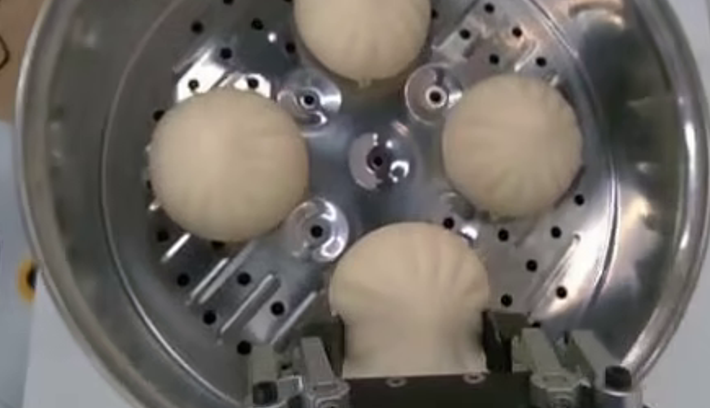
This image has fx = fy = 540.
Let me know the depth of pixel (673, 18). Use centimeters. 25cm, roughly.
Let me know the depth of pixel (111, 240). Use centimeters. 26cm, roughly.
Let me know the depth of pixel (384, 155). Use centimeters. 29cm, roughly.
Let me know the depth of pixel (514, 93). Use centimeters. 25cm, roughly.
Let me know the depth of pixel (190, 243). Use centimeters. 28cm, roughly.
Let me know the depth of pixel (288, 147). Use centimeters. 25cm, roughly.
